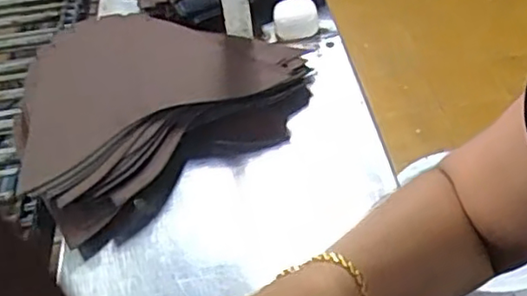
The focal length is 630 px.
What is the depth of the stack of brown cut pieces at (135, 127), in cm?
65.8
